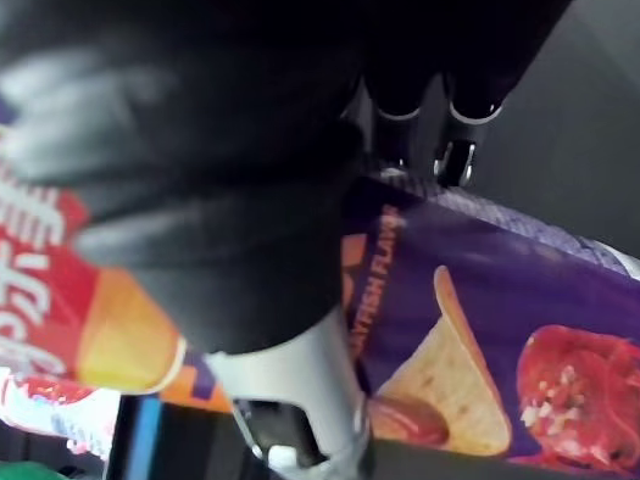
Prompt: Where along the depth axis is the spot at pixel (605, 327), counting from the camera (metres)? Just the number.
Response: 0.104

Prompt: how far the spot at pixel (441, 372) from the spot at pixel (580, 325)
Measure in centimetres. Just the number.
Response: 4.3

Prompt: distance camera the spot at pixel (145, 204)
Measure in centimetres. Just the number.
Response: 5.4

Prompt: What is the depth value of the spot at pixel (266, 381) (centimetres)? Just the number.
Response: 6.7

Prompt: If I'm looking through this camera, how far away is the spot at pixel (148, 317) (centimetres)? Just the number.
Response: 7.9

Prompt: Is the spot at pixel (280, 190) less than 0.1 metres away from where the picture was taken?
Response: Yes

